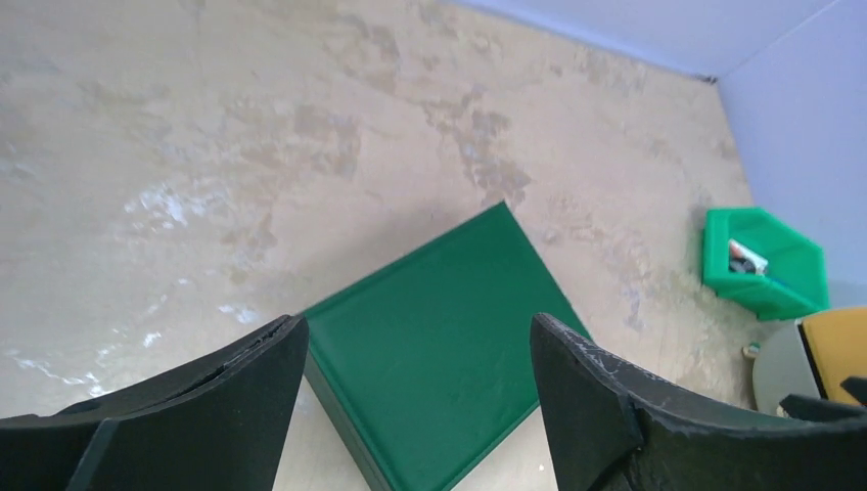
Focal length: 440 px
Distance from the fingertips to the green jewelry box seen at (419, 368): 204 mm.
